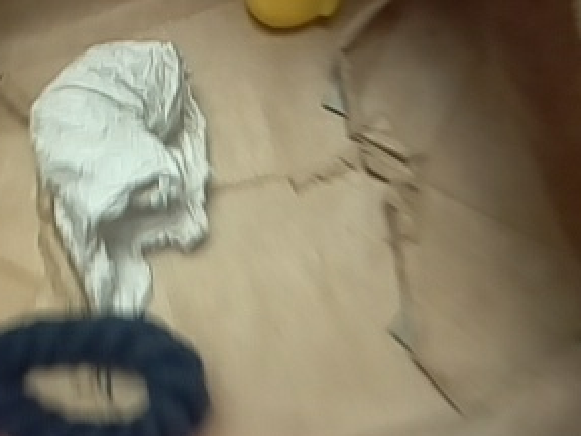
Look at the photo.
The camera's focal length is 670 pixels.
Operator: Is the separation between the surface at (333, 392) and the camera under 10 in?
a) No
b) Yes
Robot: b
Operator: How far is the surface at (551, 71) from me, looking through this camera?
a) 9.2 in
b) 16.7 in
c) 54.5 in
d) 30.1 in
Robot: a
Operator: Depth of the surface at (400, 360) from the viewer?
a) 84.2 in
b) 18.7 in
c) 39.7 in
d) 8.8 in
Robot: d
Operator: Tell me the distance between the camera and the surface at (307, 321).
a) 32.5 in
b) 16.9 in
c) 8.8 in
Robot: c
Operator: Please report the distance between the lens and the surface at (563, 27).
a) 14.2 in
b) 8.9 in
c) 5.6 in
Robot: b
